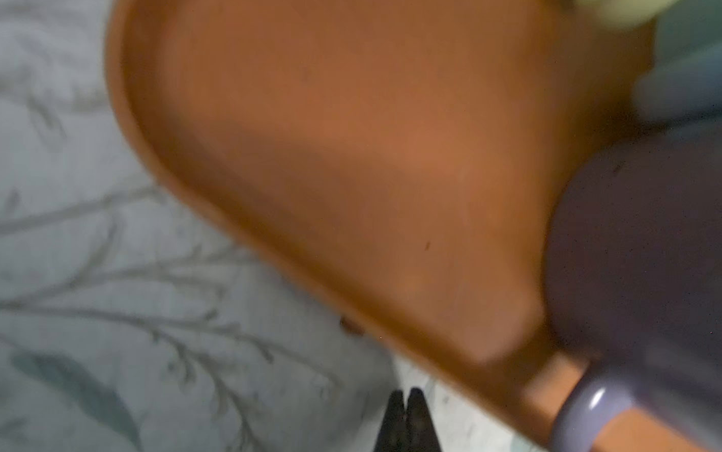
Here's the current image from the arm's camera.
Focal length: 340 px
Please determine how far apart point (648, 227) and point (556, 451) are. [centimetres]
About 5.8 cm apart.

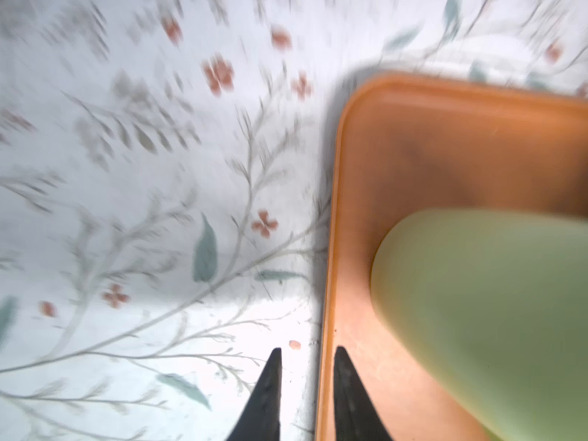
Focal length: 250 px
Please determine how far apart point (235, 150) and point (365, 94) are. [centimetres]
About 7.7 cm apart.

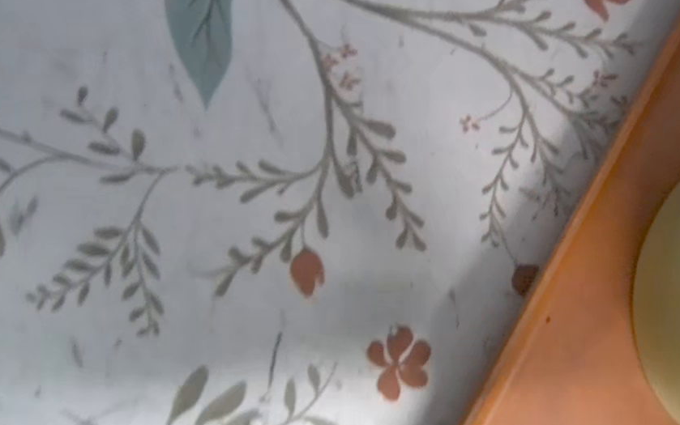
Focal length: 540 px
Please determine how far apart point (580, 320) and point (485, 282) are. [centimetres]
About 2.7 cm apart.

